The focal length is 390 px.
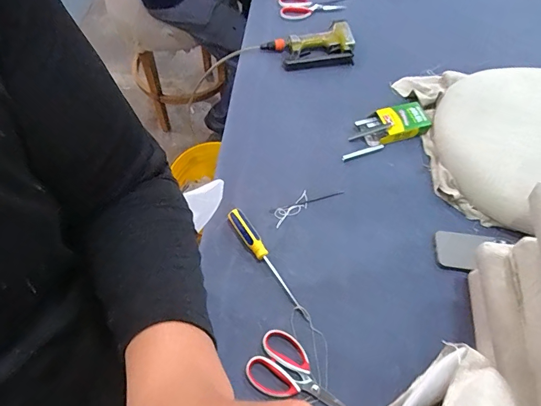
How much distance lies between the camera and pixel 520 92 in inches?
35.75

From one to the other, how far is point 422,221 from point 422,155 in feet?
0.60

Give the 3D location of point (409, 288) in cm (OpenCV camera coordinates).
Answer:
(26.6, 16.4, 74.9)

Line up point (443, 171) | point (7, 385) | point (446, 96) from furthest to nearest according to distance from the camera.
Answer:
point (446, 96), point (443, 171), point (7, 385)

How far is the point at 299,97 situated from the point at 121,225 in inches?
30.02

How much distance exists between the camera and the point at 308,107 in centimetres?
98.4

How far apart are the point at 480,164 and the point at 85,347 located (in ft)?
2.63

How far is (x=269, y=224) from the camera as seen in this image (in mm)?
807

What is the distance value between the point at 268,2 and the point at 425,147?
26.51 inches

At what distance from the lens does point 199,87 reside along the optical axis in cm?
208.9

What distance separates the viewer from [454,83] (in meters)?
0.98

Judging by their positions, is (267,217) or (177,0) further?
(177,0)

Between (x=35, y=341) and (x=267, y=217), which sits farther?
(x=267, y=217)

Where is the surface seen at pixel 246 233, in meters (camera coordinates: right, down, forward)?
(-0.048, 0.060, 0.769)

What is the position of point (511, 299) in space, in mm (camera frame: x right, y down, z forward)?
(385, 154, 624)

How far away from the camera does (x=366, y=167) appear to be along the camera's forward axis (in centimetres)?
88.9

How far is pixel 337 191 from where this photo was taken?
0.85m

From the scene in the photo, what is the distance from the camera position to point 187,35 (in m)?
1.40

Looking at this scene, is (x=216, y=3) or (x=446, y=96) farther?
(x=216, y=3)

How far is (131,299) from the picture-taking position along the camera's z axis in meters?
0.31

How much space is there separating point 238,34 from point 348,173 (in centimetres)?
76.1

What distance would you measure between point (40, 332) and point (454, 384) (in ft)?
1.34

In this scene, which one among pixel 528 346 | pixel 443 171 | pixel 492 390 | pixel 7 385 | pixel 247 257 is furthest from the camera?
pixel 443 171
